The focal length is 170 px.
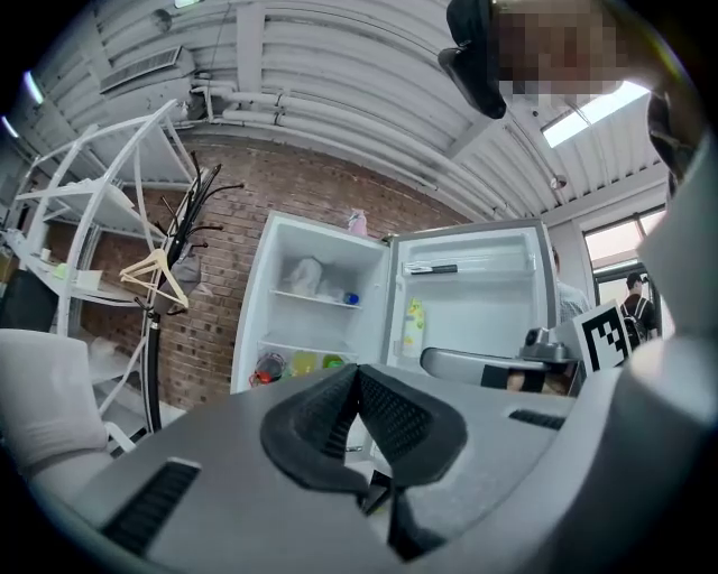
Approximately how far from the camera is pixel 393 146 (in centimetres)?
119.7

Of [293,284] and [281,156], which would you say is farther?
[281,156]

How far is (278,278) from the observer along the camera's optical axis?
791 mm

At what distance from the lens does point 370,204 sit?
136.7 cm

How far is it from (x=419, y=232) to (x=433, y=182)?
53.45 inches

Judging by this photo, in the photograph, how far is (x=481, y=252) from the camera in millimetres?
416

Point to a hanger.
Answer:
[162, 257]

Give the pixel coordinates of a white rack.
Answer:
(83, 240)

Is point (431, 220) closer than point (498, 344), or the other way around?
point (498, 344)

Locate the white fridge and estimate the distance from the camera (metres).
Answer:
(320, 308), 0.958 metres

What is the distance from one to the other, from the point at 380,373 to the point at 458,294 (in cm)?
42.6

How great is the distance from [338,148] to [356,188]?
39.1 cm

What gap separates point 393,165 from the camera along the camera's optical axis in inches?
51.89

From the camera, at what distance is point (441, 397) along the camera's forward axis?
62mm

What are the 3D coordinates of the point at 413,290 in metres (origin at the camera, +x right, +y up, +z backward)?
(0.168, -0.020, -0.502)

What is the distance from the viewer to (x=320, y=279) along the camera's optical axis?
2.686ft

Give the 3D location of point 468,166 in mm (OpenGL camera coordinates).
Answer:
(1219, 1309, -1455)

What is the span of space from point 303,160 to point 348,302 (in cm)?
128.3

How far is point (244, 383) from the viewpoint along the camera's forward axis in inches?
16.62

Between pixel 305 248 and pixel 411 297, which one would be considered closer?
pixel 411 297
